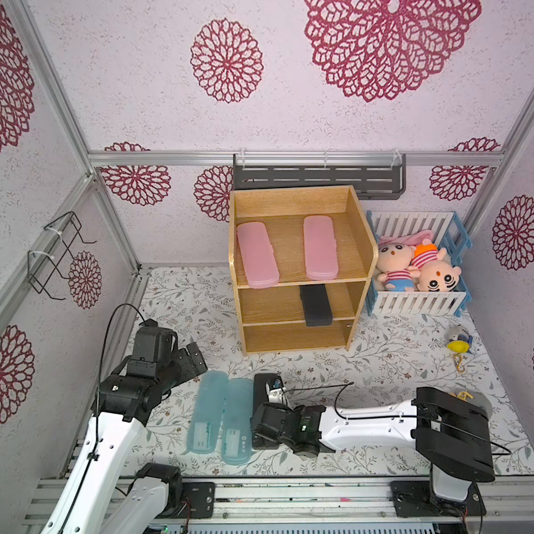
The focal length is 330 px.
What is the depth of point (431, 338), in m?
1.04
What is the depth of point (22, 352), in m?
0.74
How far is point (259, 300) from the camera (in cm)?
91.9
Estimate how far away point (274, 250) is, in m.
0.80
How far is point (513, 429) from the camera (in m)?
0.86
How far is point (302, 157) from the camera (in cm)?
93.7
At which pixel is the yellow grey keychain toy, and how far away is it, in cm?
(460, 345), 97.0 cm
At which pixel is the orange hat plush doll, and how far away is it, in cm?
(431, 271), 104.4 cm
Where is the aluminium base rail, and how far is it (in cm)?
(326, 499), 77.0 cm
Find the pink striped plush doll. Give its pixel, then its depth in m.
(394, 252), 1.049 m
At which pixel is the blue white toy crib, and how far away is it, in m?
(423, 264), 1.065 m
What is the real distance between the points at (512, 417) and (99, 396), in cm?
98.6
